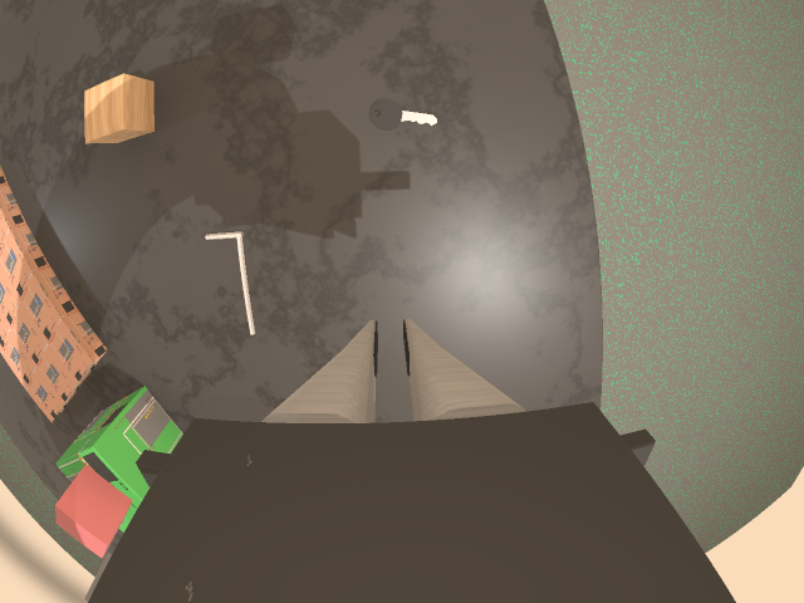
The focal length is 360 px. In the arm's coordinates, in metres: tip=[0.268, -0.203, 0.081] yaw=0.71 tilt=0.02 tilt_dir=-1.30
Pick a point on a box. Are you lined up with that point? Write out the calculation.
Box: at (122, 445)
Spot straight below the gripper: (389, 271)
Error right in the image: about -0.210 m
Error up in the image: about -0.107 m
Image right, in the arm's axes = (cos(yaw), sin(yaw)) = (cos(0.71), sin(0.71)) = (0.758, 0.652)
Image up, in the arm's axes = (-sin(yaw), cos(yaw)) = (-0.652, 0.758)
Move = error right * image right + error up * image up = -0.210 * (0.758, 0.652) + (-0.107) * (-0.652, 0.758) = (-0.089, -0.218) m
Goal = tip + move = (0.268, -0.203) + (-0.089, -0.218) = (0.179, -0.421) m
Distance to move = sqrt((-0.089)^2 + (-0.218)^2) = 0.235 m
Lined up (within 0.02 m)? 0.235 >= 0.02, so no
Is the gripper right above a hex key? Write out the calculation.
Hex key: at (241, 269)
Spot straight below the gripper: (389, 271)
Error right in the image: about -0.096 m
Error up in the image: about 0.007 m
Image right, in the arm's axes = (cos(yaw), sin(yaw)) = (cos(0.71), sin(0.71)) = (0.758, 0.652)
Image up, in the arm's axes = (-sin(yaw), cos(yaw)) = (-0.652, 0.758)
Move = error right * image right + error up * image up = -0.096 * (0.758, 0.652) + 0.007 * (-0.652, 0.758) = (-0.077, -0.057) m
Goal = tip + move = (0.268, -0.203) + (-0.077, -0.057) = (0.191, -0.260) m
Distance to move = sqrt((-0.077)^2 + (-0.057)^2) = 0.096 m
Lined up (within 0.02 m)? 0.096 >= 0.02, so no
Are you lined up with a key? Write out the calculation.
Key: at (397, 116)
Spot straight below the gripper: (389, 271)
Error right in the image: about 0.008 m
Error up in the image: about 0.095 m
Image right, in the arm's axes = (cos(yaw), sin(yaw)) = (cos(0.71), sin(0.71)) = (0.758, 0.652)
Image up, in the arm's axes = (-sin(yaw), cos(yaw)) = (-0.652, 0.758)
Move = error right * image right + error up * image up = 0.008 * (0.758, 0.652) + 0.095 * (-0.652, 0.758) = (-0.056, 0.077) m
Goal = tip + move = (0.268, -0.203) + (-0.056, 0.077) = (0.212, -0.126) m
Distance to move = sqrt((-0.056)^2 + 0.077^2) = 0.095 m
Lined up (within 0.02 m)? 0.095 >= 0.02, so no
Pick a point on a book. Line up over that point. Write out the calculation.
Book: at (39, 317)
Spot straight below the gripper: (389, 271)
Error right in the image: about -0.314 m
Error up in the image: about -0.015 m
Image right, in the arm's axes = (cos(yaw), sin(yaw)) = (cos(0.71), sin(0.71)) = (0.758, 0.652)
Image up, in the arm's axes = (-sin(yaw), cos(yaw)) = (-0.652, 0.758)
Move = error right * image right + error up * image up = -0.314 * (0.758, 0.652) + (-0.015) * (-0.652, 0.758) = (-0.228, -0.216) m
Goal = tip + move = (0.268, -0.203) + (-0.228, -0.216) = (0.040, -0.419) m
Distance to move = sqrt((-0.228)^2 + (-0.216)^2) = 0.314 m
Lined up already (within 0.02 m)? 0.314 >= 0.02, so no
